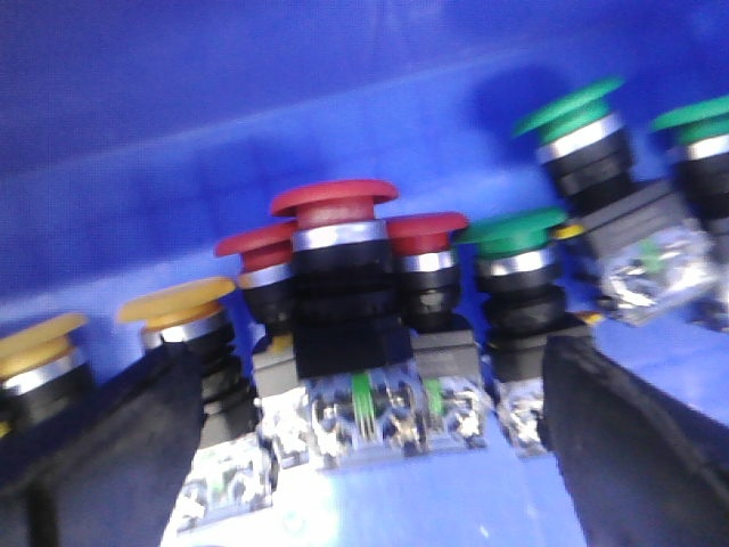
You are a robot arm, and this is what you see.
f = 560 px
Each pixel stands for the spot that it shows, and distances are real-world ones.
Input: Say how far the spot at (68, 99) is from the spot at (423, 21).
Output: 9.9 cm.
Input: Depth estimate for the spot at (68, 99), please.
Output: 15.1 cm.
Input: How far is the spot at (423, 21) from where the picture was taken?
Output: 16.1 cm.
Input: What distance is the spot at (658, 45) from the camera at?
Output: 19.9 cm.
